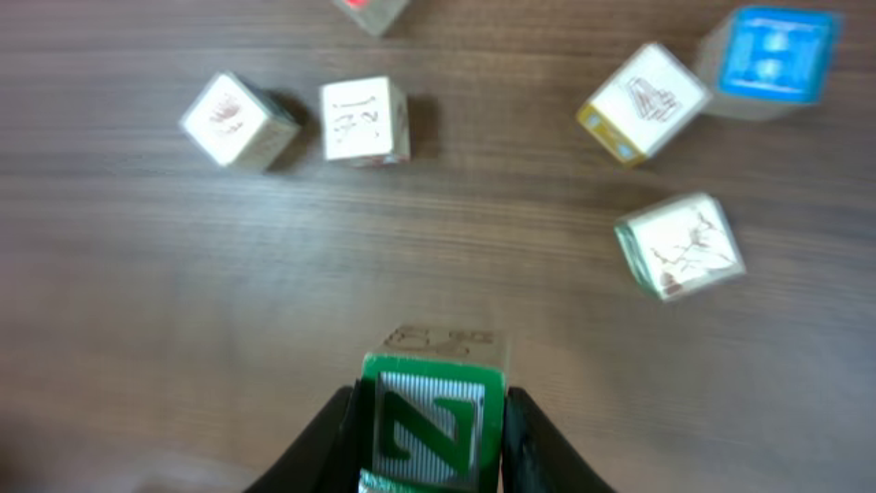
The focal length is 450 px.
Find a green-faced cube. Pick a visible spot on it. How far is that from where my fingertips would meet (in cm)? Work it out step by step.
Where the fingertips would meet: pixel (432, 408), depth ≈ 9.5 cm
Green-faced cube: pixel (674, 237), depth ≈ 16.4 cm
Ahead = object depth - fingertip depth = 16.4 - 9.5 = 6.9 cm
Right of the fingertips ≈ 8.9 cm
Down from the fingertips ≈ -3.8 cm
Distance = √(ahead² + right² + down²) = √(6.9² + 8.9² + (-3.8)²) = 11.9 cm
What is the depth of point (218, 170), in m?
0.23
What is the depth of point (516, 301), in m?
0.21
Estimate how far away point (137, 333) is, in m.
0.24
